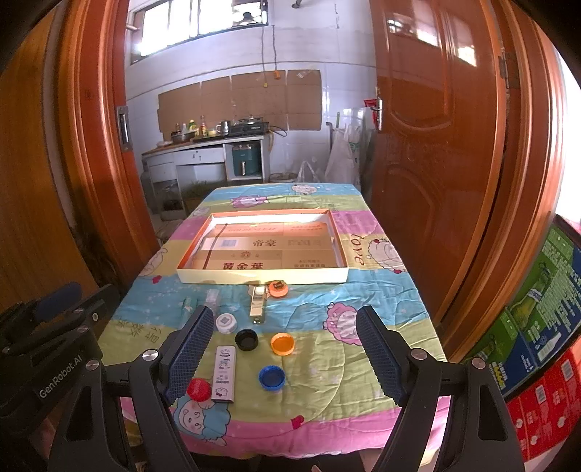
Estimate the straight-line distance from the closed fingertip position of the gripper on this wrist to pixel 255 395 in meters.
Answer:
0.164

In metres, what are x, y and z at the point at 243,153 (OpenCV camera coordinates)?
(-0.378, -0.838, 1.827)

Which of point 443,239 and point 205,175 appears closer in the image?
point 443,239

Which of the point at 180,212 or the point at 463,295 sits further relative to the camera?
the point at 180,212

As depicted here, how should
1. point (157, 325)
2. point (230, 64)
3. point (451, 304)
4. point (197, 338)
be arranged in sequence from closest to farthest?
point (197, 338) → point (157, 325) → point (451, 304) → point (230, 64)

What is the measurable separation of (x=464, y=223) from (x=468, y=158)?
182 millimetres

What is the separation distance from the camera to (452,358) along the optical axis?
52.1 cm

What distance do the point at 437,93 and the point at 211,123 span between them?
7.126 ft

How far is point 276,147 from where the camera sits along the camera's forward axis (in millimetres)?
2127

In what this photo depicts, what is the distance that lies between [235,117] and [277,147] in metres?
0.552

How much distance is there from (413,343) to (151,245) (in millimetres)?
555

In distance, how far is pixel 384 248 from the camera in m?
0.451

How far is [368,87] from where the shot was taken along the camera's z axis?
1734 mm

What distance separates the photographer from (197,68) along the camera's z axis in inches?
65.48

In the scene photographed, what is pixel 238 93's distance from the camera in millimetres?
1847

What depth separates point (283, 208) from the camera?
0.630m

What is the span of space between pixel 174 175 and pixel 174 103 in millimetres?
932

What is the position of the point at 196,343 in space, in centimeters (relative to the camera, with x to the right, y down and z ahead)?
(-4.2, 4.4, 9.2)

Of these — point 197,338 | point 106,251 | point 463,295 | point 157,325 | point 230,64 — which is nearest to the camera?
point 197,338

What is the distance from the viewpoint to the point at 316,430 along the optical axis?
0.178 metres

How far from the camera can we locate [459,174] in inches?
18.19

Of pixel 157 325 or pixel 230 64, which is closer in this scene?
pixel 157 325

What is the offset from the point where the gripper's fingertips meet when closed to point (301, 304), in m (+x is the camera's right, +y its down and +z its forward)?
(0.021, 0.049, 0.207)

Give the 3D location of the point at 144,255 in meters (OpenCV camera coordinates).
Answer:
(-0.319, 0.015, 0.433)

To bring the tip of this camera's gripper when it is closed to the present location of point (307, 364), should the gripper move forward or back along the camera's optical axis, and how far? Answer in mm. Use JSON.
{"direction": "forward", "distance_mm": 120}

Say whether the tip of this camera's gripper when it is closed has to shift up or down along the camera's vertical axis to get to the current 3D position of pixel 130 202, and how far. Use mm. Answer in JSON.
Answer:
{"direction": "up", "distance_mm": 132}

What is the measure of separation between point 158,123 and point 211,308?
104.43 inches
